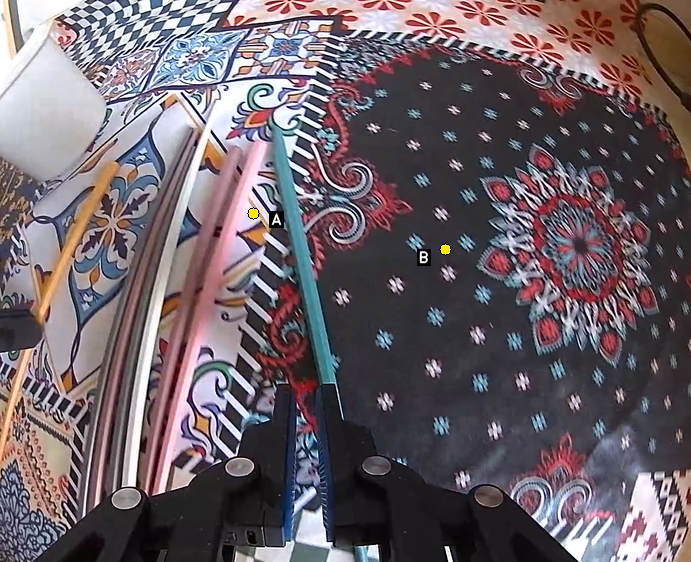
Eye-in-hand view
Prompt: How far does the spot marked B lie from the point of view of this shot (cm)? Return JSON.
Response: {"answer_cm": 15.8}

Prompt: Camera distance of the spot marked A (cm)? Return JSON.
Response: {"answer_cm": 17.2}

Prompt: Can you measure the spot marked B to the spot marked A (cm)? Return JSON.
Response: {"answer_cm": 9.3}

